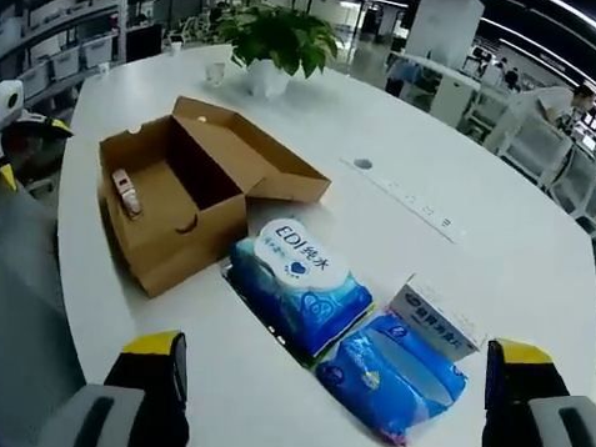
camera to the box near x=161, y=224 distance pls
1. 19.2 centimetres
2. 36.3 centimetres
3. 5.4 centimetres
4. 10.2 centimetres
2
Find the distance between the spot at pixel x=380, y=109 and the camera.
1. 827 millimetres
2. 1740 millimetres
1
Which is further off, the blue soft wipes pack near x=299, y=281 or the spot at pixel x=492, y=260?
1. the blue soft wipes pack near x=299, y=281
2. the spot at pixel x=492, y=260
2
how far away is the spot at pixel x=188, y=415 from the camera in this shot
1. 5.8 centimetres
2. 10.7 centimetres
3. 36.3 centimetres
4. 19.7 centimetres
4
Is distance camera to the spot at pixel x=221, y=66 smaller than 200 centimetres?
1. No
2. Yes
2
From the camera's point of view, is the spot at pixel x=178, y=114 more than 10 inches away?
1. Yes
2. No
1
